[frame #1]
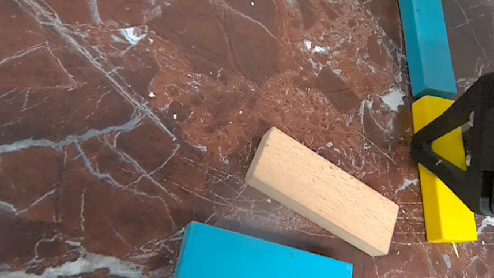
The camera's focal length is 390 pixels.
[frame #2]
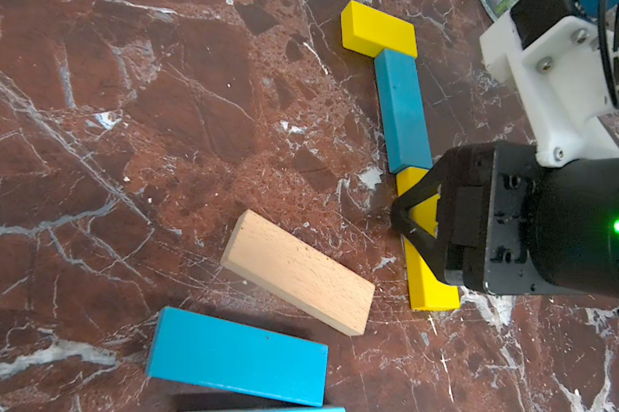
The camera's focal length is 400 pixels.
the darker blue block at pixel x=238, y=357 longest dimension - 90 millimeters
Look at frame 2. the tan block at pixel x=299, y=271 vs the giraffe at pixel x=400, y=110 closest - The tan block
